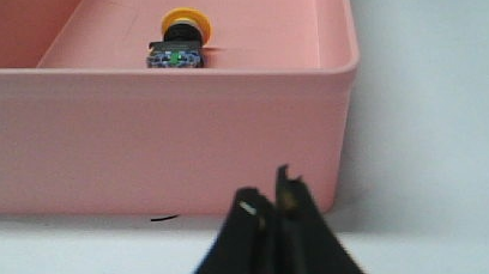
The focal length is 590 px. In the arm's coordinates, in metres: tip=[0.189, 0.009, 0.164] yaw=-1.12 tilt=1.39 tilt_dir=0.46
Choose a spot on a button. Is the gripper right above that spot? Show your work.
Button: pixel (180, 42)
Where the gripper would land: below the picture
Gap right in the picture ≈ -0.070 m
Gap up in the picture ≈ 0.286 m
Picture right, in the arm's axes = (cos(yaw), sin(yaw)) = (cos(-1.12), sin(-1.12)) = (0.436, -0.900)
Picture up, in the arm's axes = (-sin(yaw), cos(yaw)) = (0.900, 0.436)
Move = gap right × picture right + gap up × picture up = -0.070 × (0.436, -0.900) + 0.286 × (0.900, 0.436) = (0.227, 0.188) m
Target = tip + move = (0.189, 0.009) + (0.227, 0.188) = (0.416, 0.197) m
Distance to move = √(0.227² + 0.188²) = 0.295 m
Lined up (within 0.02 m)? 0.295 ≥ 0.02, so no
